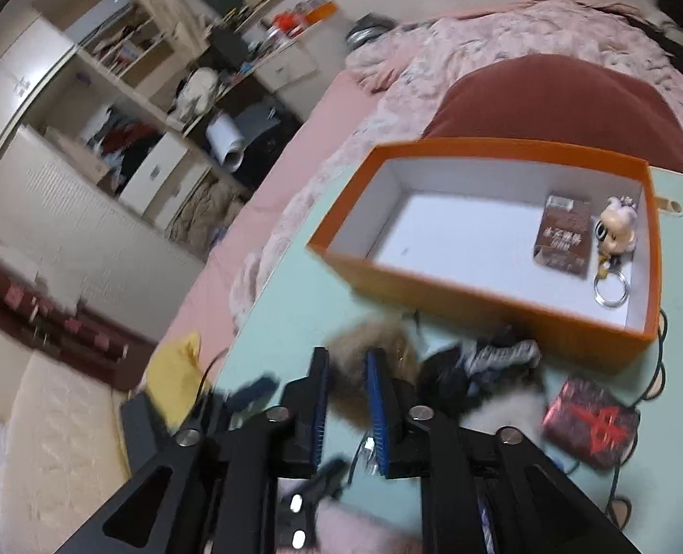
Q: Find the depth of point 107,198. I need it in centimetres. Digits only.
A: 122.4
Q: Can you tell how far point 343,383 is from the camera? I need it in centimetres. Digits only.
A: 14.2
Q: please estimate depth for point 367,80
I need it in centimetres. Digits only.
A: 87.8
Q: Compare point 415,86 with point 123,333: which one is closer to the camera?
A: point 415,86
